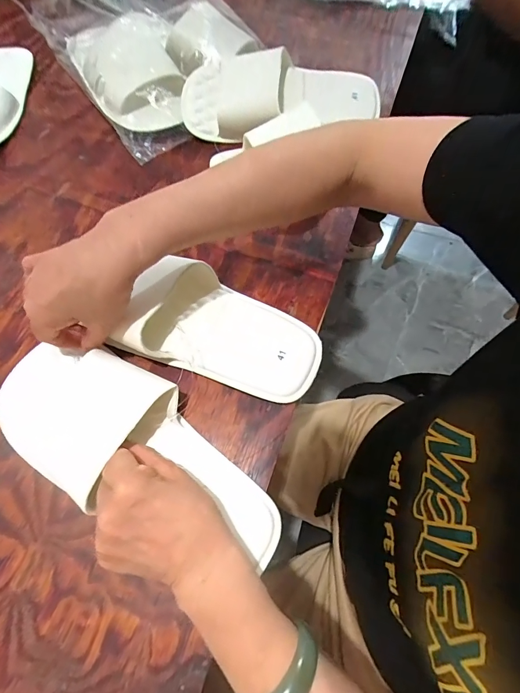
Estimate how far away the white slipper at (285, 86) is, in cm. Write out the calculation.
Edges: (182, 115), (375, 82)
Physical size parallel to the image plane ≈ 24.4 cm
Apparent size = √((375 − 182)² + (115 − 82)²) = 196 px
Focal length ≈ 360 px
Depth = focal length × physical size / apparent size = 360 × 24.4 / 196 = 44.8 cm
